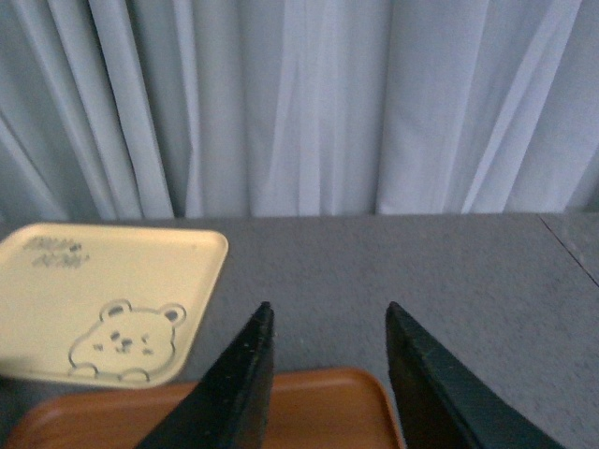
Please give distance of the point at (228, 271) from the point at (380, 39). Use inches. Measured in 3D, the distance from the point at (228, 271) to the point at (380, 39) is 12.8 in.
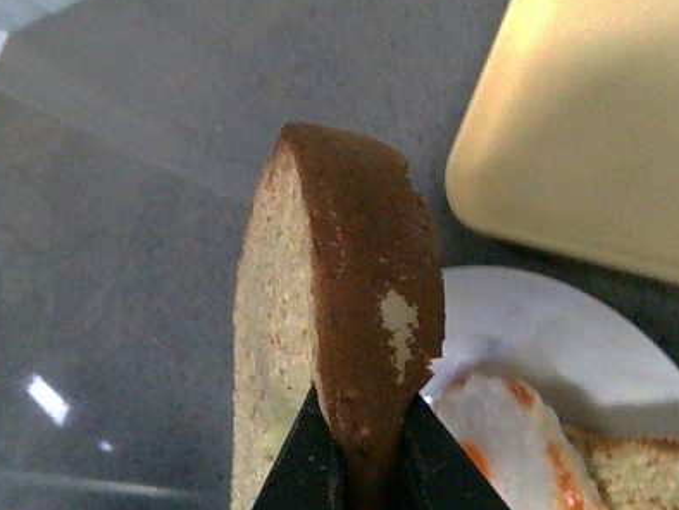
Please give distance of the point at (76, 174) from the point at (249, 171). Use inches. Measured in 3D, the distance from the point at (76, 174) to the point at (249, 171) is 11.4 in.
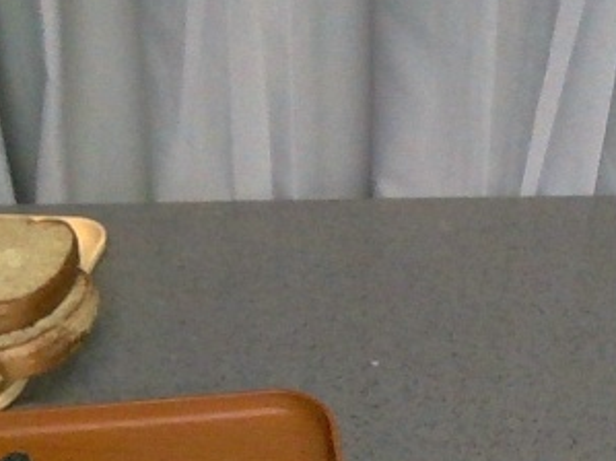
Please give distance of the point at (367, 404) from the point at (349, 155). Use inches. Measured in 3D, the distance from the point at (367, 404) to the point at (349, 155) is 10.9 in.
